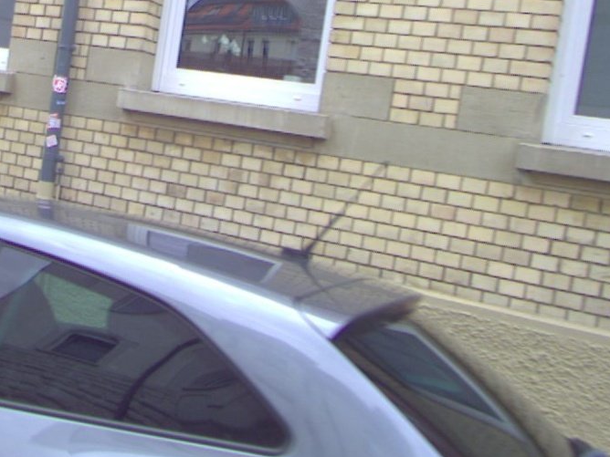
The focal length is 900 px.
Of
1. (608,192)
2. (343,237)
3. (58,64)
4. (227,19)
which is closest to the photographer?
(608,192)

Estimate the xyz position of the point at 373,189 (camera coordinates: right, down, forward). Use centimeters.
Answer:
(36, -21, 526)

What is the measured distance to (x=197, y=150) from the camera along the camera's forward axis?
219 inches

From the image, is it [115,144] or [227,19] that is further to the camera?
[227,19]

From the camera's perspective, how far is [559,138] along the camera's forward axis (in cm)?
518

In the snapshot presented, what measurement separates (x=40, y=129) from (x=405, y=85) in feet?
7.93

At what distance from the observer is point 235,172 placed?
18.0 feet

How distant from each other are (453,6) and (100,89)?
2207 mm

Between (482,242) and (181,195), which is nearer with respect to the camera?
(482,242)

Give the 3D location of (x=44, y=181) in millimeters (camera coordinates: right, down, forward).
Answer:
(-1702, -284, 5758)

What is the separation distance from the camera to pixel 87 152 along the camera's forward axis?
583 centimetres

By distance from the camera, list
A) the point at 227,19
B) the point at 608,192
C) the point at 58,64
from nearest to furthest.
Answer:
the point at 608,192
the point at 58,64
the point at 227,19

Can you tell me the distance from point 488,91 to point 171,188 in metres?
1.91

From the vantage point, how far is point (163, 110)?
550cm

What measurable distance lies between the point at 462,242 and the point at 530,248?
0.32 m

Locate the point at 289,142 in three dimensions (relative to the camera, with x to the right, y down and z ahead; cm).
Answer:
(-9, -48, 534)

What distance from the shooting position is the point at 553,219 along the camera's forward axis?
16.5 feet

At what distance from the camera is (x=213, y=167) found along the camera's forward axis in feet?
18.2

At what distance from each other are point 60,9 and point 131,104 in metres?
0.90

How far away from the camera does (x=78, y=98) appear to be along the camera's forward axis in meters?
5.79

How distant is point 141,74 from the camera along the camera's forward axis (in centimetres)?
569

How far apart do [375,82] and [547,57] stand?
86 cm
